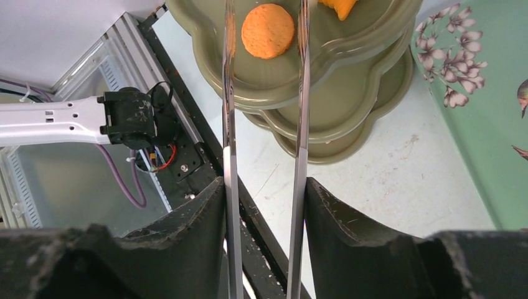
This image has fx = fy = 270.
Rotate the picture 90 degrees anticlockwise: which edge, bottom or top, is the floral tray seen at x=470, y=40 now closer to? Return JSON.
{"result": "top"}

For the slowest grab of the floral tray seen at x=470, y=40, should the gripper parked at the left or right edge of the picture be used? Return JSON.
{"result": "left"}

